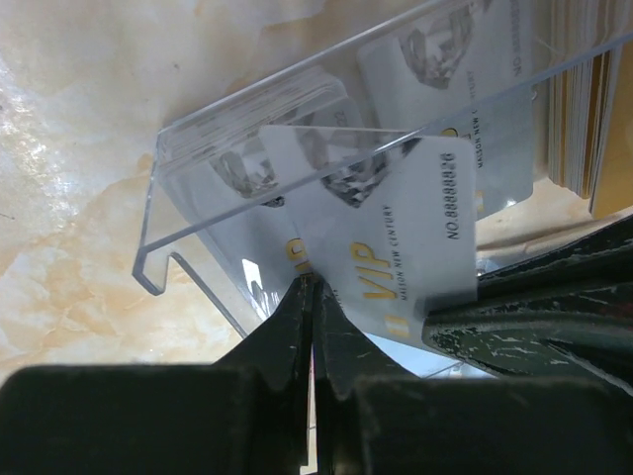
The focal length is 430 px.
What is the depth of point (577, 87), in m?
0.14
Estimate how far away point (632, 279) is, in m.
0.09
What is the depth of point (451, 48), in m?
0.13
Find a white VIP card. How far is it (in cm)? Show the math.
Location: (430, 71)
Opposite edges: (370, 95), (530, 22)
Apparent span = √((530 − 370)² + (95 − 22)²) = 176 px
Physical span ≈ 5.5 cm
Distance = focal length × physical span / apparent span = 430 × 5.5 / 176 = 13.4 cm
